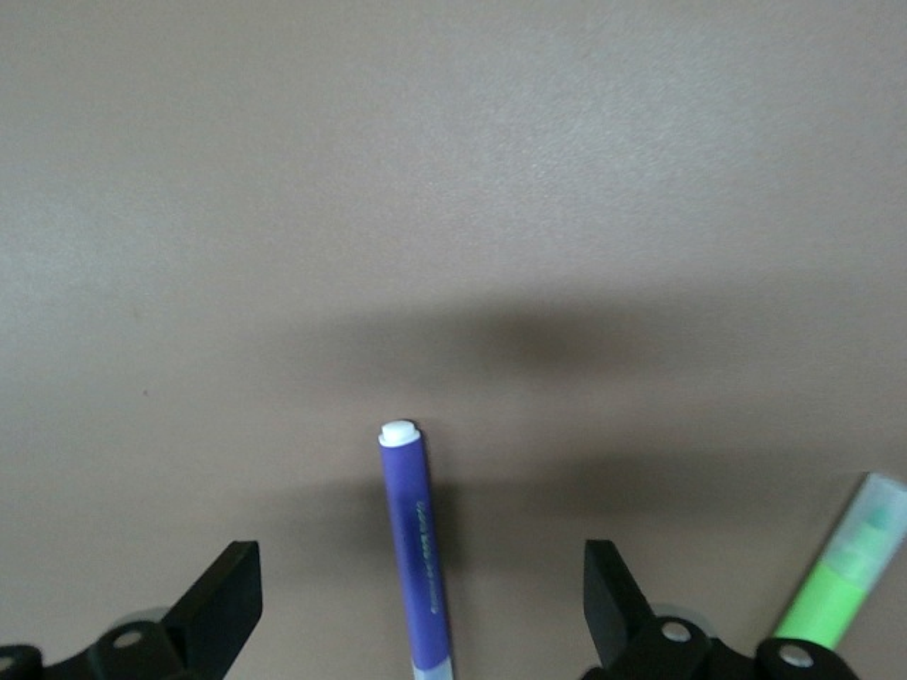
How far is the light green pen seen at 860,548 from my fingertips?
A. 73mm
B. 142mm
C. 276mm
B. 142mm
